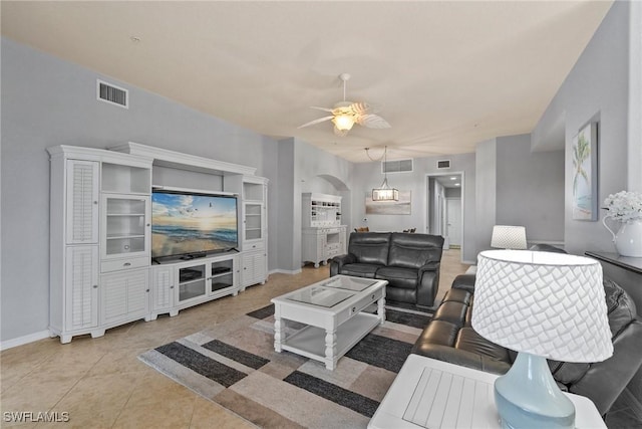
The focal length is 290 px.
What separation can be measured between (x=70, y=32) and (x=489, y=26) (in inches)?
144

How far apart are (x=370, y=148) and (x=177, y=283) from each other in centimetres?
512

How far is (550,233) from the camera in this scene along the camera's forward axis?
576 cm

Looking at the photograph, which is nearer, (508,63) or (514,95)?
(508,63)

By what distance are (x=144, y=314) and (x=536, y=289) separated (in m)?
3.83

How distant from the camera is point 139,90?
12.5 ft

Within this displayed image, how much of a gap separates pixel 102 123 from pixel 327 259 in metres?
5.21

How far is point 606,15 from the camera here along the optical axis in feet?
7.57

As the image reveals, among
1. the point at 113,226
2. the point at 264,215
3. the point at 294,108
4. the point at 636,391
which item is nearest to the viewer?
the point at 636,391

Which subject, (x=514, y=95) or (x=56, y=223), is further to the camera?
(x=514, y=95)

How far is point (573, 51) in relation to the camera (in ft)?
9.36

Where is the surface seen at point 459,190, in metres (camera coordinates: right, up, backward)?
(5.62, 0.97, -11.93)

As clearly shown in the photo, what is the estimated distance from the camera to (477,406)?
1.07 m

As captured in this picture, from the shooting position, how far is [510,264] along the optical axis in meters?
0.82

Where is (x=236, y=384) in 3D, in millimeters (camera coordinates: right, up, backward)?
(-636, -1272, -2211)

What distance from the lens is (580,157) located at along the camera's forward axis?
2.80 meters

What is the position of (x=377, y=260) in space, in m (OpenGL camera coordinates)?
(0.91, -0.74, -4.75)

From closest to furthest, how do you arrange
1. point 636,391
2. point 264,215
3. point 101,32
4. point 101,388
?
1. point 636,391
2. point 101,388
3. point 101,32
4. point 264,215

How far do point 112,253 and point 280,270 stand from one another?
338 cm

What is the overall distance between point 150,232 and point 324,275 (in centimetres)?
337

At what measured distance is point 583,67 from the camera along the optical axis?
284 centimetres

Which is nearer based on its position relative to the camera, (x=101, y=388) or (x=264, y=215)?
(x=101, y=388)

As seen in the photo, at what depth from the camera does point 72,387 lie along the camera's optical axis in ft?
7.13
